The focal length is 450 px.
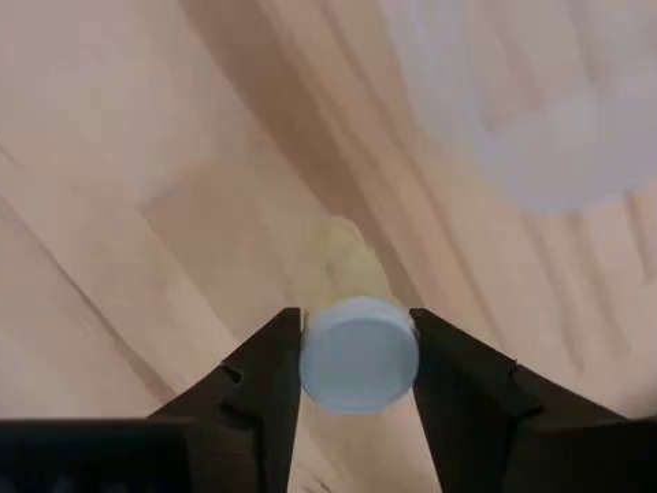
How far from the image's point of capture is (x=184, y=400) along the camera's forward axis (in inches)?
2.50

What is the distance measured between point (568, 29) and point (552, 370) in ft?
0.60

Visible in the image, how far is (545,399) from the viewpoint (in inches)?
2.53

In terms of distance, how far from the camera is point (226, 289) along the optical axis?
225mm

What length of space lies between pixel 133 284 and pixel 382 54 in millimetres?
159

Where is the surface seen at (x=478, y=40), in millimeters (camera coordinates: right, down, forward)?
(66, -90, 198)

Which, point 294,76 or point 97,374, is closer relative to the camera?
point 294,76

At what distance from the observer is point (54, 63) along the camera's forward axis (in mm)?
183

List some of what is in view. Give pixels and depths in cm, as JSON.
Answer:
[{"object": "bottle", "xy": [356, 355], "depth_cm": 9.5}]

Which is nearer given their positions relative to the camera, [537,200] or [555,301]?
[537,200]

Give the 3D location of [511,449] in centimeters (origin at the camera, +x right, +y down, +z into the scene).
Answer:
(2.5, 2.8, 6.1)

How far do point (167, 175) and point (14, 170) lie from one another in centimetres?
6.6

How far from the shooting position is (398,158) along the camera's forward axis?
0.21m

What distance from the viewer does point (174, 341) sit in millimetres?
230

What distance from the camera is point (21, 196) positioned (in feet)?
0.65

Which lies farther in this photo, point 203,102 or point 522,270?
point 522,270

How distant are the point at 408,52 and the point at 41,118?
0.528 feet

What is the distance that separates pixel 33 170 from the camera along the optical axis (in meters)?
0.20
